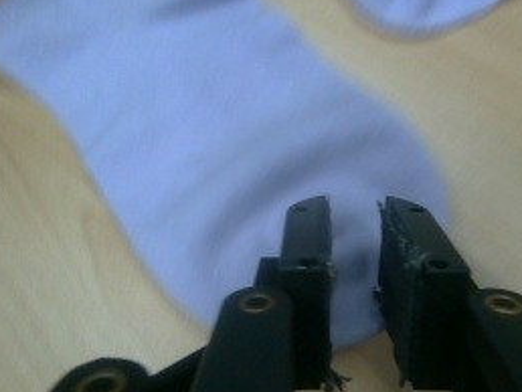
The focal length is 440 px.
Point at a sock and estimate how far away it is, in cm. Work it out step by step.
Location: (217, 146)
Edge pixels: (128, 231), (305, 39)
Apparent span = sqrt((305 - 128)^2 + (231 - 39)^2) = 261 px
Actual span: about 8.5 cm
Distance from the camera = focal length * actual span / apparent span = 440 * 8.5 / 261 = 14.3 cm
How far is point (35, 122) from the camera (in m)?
0.15
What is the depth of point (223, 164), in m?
0.13
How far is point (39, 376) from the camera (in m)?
0.12
